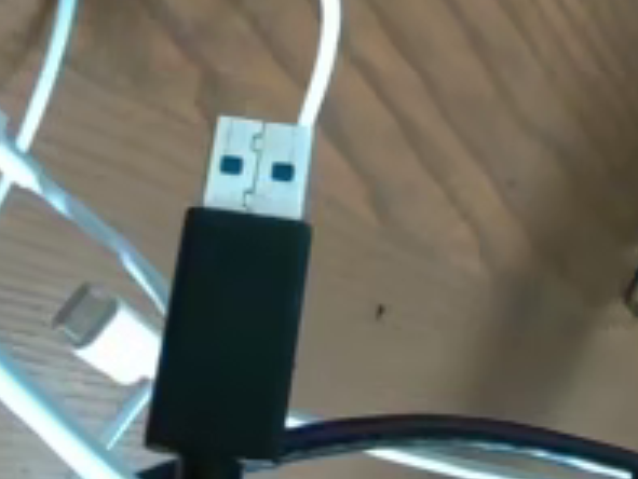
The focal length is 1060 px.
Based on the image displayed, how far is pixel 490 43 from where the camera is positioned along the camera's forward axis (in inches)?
11.84

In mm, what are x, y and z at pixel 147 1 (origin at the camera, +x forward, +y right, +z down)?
(207, -34, -48)

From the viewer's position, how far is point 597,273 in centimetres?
49.5

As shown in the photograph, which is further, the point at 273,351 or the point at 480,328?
the point at 480,328

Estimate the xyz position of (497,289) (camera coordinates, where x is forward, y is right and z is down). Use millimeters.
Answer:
(430, 71, 19)

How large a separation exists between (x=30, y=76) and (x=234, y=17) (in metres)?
0.05

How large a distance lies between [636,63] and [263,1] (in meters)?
0.19

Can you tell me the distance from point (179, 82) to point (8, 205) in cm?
4.5

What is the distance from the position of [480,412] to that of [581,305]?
70 mm

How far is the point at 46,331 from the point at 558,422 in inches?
16.89

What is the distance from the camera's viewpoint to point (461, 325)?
43.0cm

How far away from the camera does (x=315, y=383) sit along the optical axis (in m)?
0.38

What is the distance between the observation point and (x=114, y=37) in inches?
8.18

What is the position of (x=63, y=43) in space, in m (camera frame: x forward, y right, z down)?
(0.196, -0.049, -0.037)

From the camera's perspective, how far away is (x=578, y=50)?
0.34 meters

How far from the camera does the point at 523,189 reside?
0.38 metres

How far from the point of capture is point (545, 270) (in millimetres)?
448

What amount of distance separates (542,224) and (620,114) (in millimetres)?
52

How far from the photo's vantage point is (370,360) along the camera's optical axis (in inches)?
15.63
